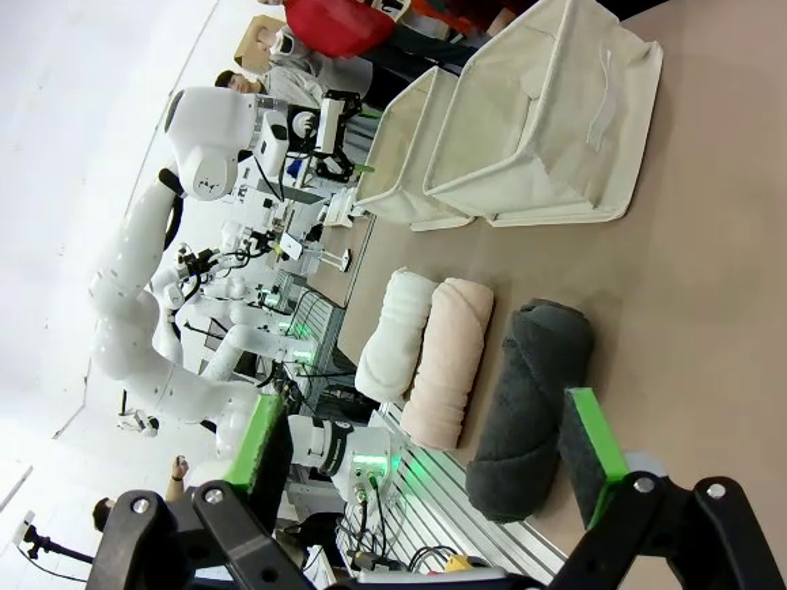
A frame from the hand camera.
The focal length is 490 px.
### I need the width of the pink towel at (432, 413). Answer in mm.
69

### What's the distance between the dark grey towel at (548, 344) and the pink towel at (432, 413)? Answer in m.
0.226

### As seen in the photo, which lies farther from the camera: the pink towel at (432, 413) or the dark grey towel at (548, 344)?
pink towel

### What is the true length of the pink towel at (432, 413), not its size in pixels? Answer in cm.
21.2

